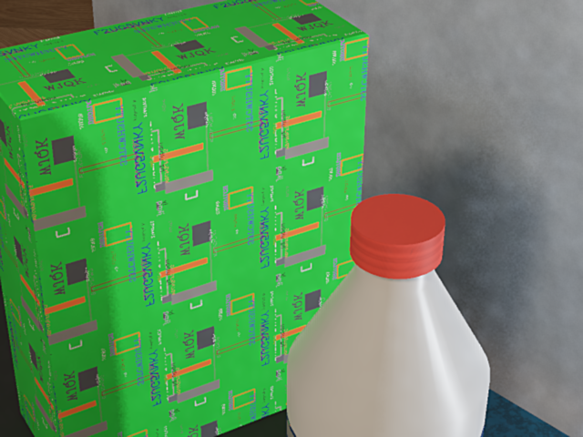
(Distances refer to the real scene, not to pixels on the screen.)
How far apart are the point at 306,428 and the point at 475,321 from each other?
2.866 ft

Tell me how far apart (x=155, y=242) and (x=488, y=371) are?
0.16 meters

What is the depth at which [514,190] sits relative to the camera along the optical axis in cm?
114.7

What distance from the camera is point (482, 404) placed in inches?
15.90

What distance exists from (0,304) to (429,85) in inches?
24.10

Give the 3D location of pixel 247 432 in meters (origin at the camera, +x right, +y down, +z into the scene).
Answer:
(-0.022, 0.105, 0.585)

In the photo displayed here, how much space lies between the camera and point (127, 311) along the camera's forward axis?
51.6 centimetres

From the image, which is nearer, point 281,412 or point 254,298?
point 254,298

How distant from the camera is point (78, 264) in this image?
0.49 metres

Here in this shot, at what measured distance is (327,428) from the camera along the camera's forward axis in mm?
395

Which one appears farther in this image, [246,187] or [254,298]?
[254,298]

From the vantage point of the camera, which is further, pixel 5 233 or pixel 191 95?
pixel 5 233

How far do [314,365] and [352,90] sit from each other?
0.16 m

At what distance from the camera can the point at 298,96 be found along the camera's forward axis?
0.51 metres

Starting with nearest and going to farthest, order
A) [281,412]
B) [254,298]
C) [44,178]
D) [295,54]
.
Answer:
[44,178] < [295,54] < [254,298] < [281,412]

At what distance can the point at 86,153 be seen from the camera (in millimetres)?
467

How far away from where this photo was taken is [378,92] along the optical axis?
123.1 cm

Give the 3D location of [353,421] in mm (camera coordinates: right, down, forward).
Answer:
(20, 65, 388)

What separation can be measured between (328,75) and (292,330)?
0.13m

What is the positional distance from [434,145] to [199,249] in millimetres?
710

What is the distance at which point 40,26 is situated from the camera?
12.084ft

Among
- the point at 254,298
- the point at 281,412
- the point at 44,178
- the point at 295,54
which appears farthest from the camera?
the point at 281,412

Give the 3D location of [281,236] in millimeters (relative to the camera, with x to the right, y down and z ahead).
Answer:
(-4, 8, 542)
